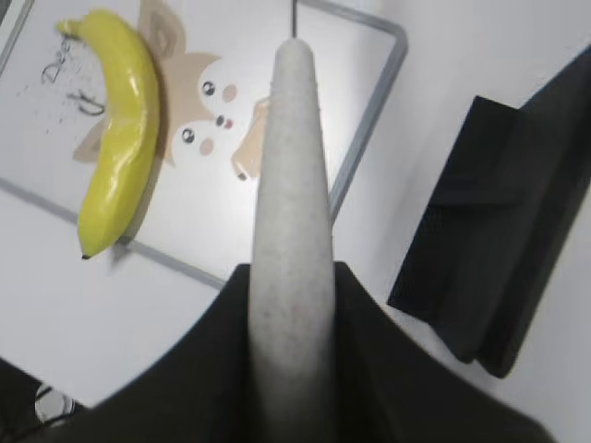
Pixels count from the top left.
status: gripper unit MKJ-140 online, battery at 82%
At what distance from the camera does the point seen at (294, 232) appear? Report lengths in inches.
3.9 inches.
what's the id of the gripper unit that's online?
the gripper unit's id is MKJ-140.
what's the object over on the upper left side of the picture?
a yellow banana
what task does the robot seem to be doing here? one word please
picking
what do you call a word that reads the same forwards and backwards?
a palindrome
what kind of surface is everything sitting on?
a white tabletop
